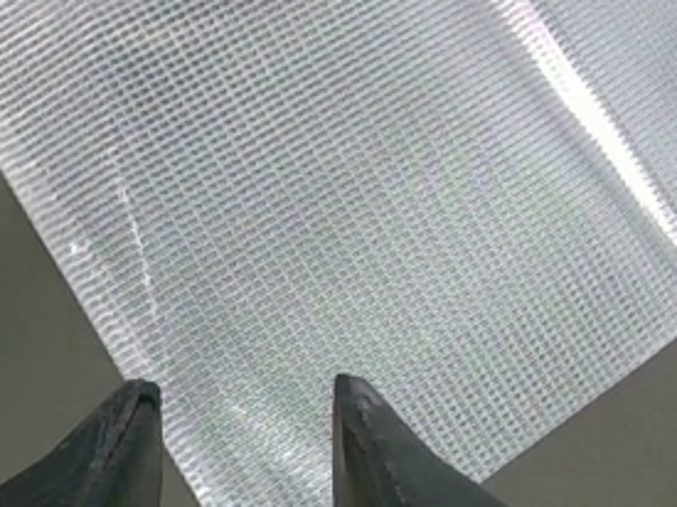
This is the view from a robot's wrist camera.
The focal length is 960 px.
Relative to the camera, the spot at pixel x=20, y=284 sits at a depth of 10.2 in.
From the viewpoint of this photo, the spot at pixel x=144, y=429 is 4.9 in away.
Seen from the camera, the spot at pixel x=656, y=40 lies further off than the spot at pixel x=456, y=429 by about 1.9 in.
Between the spot at pixel x=456, y=429 and the spot at pixel x=656, y=40, the distance is 6.0 in.
From the look of it, the spot at pixel x=176, y=284 is 10.7 in from the camera.
The spot at pixel x=195, y=358 lies at roughly 10.7 in from the camera.
Relative to the camera, the spot at pixel x=276, y=227 sits at a depth of 11.3 in.
